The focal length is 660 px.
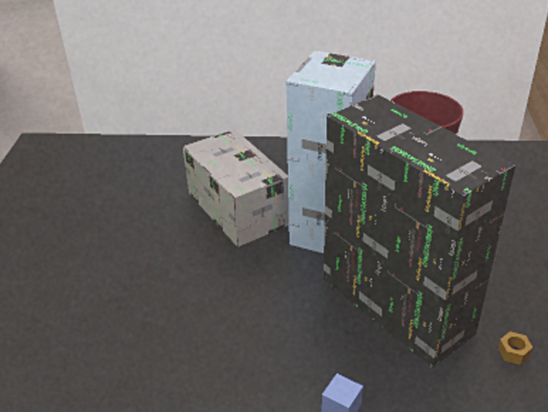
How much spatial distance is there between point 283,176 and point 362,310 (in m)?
0.176

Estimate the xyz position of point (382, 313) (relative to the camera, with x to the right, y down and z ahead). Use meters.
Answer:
(0.106, 0.105, 0.639)

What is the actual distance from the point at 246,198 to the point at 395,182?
0.723 feet

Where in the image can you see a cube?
(342, 399)

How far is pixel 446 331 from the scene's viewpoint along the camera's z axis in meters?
0.587

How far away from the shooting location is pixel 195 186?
31.79 inches

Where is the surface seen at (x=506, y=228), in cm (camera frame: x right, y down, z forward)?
(27.5, 2.6, 76.5)

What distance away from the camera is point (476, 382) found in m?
0.593

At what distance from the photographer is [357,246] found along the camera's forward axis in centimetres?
62.8

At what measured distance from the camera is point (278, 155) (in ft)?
2.960

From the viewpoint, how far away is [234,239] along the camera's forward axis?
29.59 inches

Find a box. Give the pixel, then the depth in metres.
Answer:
[411, 223], 0.549 metres

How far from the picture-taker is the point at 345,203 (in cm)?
61.5

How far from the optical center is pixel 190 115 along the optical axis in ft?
3.973
